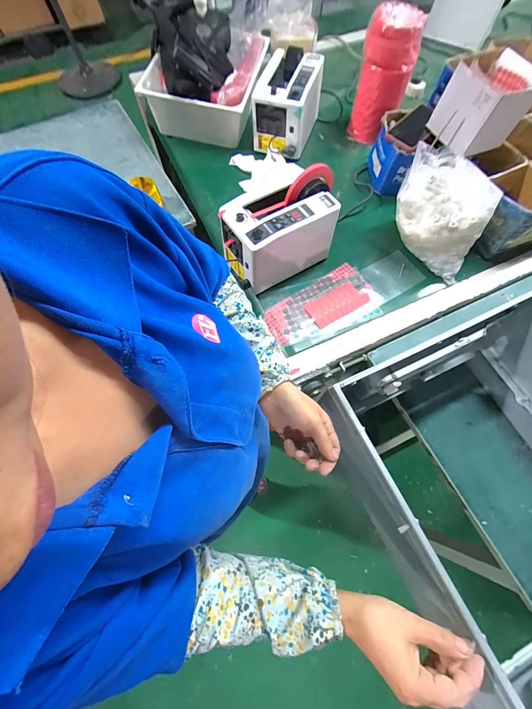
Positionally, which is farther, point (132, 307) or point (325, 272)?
point (325, 272)

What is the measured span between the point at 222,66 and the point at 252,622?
4.120 ft

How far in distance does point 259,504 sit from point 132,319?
1211 mm

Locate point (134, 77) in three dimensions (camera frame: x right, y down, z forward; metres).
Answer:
(-0.455, -0.958, 1.018)

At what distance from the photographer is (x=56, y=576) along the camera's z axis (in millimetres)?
153

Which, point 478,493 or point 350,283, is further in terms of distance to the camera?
point 350,283

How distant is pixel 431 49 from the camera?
1023 millimetres

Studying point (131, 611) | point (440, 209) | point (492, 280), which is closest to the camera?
point (131, 611)

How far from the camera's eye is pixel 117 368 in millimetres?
191

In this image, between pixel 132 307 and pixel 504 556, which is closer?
pixel 132 307

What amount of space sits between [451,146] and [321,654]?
5.096 ft

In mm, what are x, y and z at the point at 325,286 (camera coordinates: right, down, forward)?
(137, -157, 678)

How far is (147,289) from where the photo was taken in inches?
8.60

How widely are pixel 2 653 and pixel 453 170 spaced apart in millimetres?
870

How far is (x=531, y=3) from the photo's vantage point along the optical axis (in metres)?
1.004

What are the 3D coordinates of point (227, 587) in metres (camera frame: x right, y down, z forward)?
(-0.042, 0.254, 0.320)

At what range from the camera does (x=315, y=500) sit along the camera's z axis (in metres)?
1.191

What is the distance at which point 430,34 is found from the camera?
97.1cm

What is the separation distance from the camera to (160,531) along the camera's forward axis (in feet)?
0.701

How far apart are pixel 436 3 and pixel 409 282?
799 millimetres

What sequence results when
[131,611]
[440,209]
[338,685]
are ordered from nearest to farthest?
[131,611] < [440,209] < [338,685]

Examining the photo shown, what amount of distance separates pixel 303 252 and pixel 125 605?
1.982 feet

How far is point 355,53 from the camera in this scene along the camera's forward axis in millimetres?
1020
